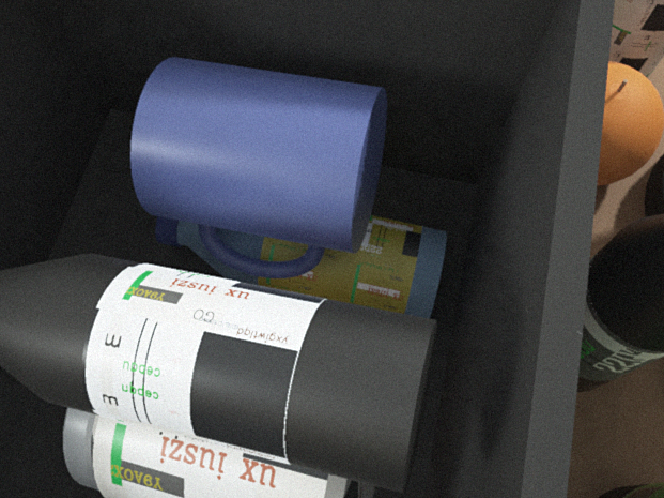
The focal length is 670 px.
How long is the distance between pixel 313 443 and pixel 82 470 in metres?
0.136

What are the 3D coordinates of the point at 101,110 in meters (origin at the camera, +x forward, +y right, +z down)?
(0.480, -0.166, -0.099)

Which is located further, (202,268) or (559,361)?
(202,268)

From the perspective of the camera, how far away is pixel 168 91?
1.037 feet

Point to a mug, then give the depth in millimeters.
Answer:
[259,157], 305 millimeters

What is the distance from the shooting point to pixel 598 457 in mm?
408

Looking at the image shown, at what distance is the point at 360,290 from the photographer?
0.391 meters

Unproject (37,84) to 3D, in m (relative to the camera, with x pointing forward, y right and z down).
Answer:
(0.394, -0.174, -0.097)

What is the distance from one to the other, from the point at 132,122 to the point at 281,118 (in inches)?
8.88

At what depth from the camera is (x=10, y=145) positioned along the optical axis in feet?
1.245

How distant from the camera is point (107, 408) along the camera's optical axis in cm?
23.7

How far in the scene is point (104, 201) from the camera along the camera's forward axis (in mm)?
467

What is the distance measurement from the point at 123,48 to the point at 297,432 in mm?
300

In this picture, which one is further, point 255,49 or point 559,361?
point 255,49

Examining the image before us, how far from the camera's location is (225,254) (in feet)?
1.263

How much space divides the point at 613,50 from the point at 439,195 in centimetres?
15.7

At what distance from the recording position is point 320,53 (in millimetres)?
377
